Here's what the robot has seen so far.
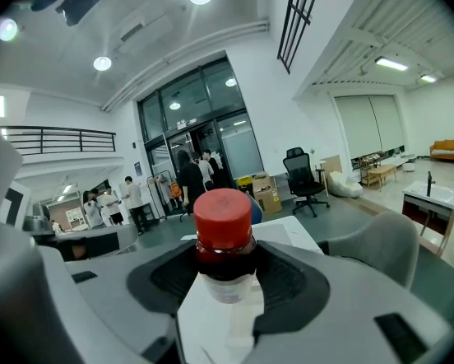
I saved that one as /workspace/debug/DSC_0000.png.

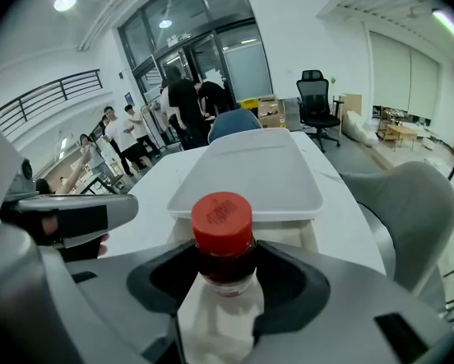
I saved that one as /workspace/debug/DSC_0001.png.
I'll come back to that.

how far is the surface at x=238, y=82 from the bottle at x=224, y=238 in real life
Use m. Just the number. 3.19
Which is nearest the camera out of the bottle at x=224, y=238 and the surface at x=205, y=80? bottle at x=224, y=238
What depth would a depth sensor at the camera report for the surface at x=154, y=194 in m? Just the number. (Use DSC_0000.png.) 3.70
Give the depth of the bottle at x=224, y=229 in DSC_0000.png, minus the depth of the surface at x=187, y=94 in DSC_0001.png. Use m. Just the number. -1.23
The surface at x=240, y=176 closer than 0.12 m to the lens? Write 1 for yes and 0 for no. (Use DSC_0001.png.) 0
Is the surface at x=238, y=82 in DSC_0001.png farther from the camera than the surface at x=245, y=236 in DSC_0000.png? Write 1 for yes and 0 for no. 1
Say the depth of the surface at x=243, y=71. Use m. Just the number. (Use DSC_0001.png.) 2.14
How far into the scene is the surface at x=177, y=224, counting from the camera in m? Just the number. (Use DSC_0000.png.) 3.26
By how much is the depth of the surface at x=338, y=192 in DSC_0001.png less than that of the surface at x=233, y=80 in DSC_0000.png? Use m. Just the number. 2.75
